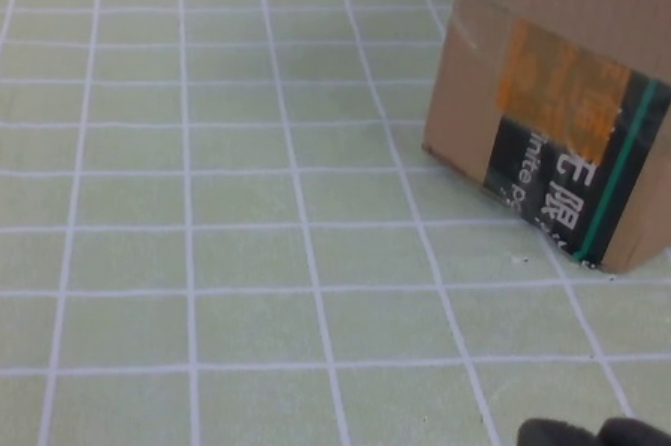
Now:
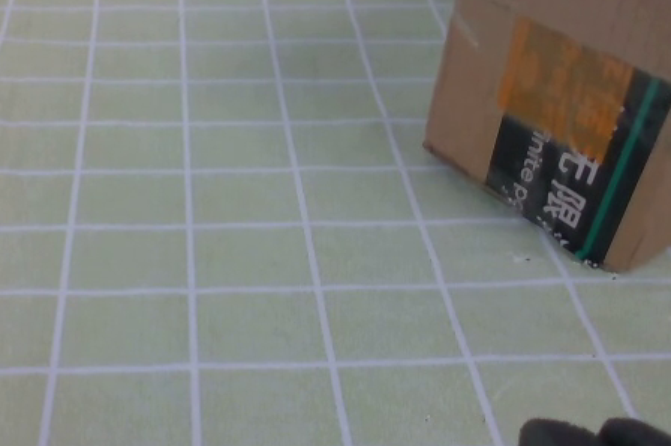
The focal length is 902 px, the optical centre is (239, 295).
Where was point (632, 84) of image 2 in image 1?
[630, 86]
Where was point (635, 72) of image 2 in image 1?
[633, 74]
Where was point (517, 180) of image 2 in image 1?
[515, 181]
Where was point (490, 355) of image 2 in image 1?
[488, 356]
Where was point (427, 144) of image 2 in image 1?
[426, 145]
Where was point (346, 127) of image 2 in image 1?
[345, 129]
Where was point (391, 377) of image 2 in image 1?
[389, 378]
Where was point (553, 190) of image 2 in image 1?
[551, 192]
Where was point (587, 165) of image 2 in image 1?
[585, 166]
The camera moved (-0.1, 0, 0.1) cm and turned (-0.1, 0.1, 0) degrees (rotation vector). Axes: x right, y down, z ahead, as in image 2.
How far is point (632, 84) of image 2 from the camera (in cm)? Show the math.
Same point in image 1: (630, 86)
Lens distortion: small
Corrected for the turn = (630, 86) rotated by (0.1, -0.1, 0) degrees = (628, 84)
Shift in x = 628 - 632 = -4 px, too small to triangulate
Depth by eye ≈ 32.4 cm
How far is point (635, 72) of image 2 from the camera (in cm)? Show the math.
Same point in image 1: (633, 74)
Lens distortion: small
Corrected for the turn = (633, 74) rotated by (0.1, -0.1, 0) degrees = (631, 72)
Shift in x = 631 - 635 = -4 px, too small to triangulate
Depth by eye ≈ 32.2 cm
